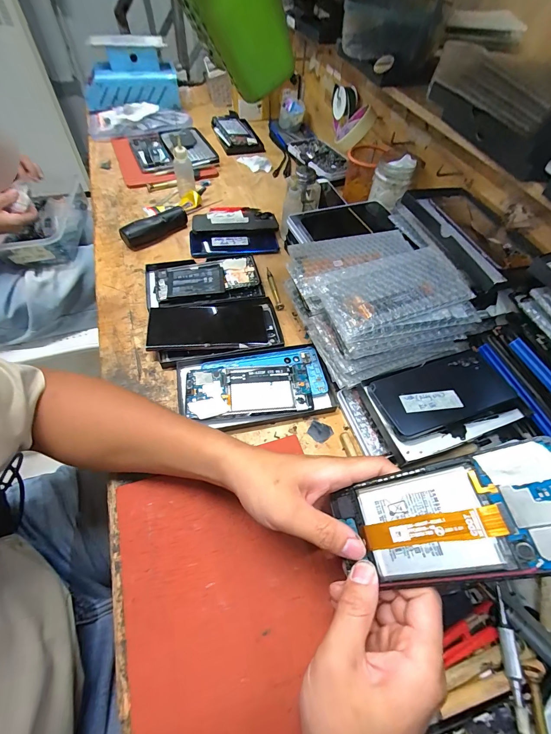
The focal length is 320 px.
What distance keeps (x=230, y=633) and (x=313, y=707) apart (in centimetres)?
11.4

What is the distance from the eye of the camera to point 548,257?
1.066 ft

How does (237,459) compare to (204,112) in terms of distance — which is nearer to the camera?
(237,459)

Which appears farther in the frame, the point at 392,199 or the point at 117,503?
the point at 392,199

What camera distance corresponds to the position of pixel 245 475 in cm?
26.1

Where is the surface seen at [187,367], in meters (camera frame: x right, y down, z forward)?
(-0.115, 0.000, 0.414)

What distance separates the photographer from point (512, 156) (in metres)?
0.33

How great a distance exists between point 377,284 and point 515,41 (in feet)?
1.68

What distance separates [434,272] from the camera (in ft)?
1.24

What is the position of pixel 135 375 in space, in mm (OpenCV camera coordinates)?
(-180, 11, 408)

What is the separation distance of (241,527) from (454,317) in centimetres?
32.8

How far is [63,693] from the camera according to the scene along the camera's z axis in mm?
305

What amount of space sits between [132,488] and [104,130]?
0.79 metres

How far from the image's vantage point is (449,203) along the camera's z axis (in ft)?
1.44

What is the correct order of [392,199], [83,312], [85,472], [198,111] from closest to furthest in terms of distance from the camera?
[85,472] < [392,199] < [83,312] < [198,111]

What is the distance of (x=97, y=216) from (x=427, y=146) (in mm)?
582

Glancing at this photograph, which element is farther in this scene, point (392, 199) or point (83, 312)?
point (83, 312)

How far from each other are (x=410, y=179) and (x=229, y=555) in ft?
1.97

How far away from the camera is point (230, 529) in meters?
0.32

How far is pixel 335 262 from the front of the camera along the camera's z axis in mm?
425

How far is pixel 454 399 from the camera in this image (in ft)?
1.20

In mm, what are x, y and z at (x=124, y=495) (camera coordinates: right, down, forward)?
(-157, 133, 327)

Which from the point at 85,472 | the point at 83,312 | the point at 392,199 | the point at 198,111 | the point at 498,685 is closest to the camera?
the point at 498,685
